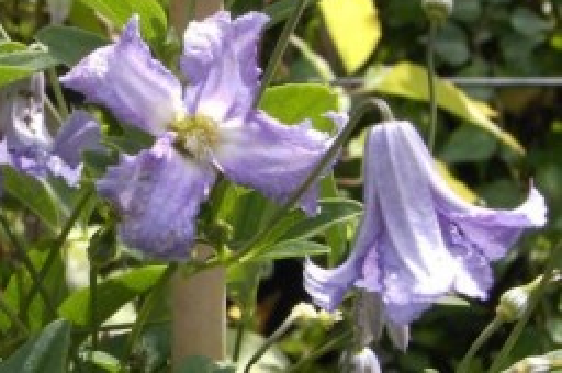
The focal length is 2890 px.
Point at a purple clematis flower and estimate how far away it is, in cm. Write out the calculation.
Position in the image: (192, 130)
Opposite edges: (137, 18), (187, 257)
Size in the image = √((187 − 137)² + (257 − 18)²) = 244 px
Physical size ≈ 8.2 cm
Depth = focal length × physical size / size in the image = 2890 × 8.2 / 244 = 97.1 cm
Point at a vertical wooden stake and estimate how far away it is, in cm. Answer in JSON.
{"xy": [209, 281], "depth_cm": 110.7}
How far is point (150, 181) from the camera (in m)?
0.967
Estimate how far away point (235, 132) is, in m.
0.981
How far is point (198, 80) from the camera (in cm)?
97.5
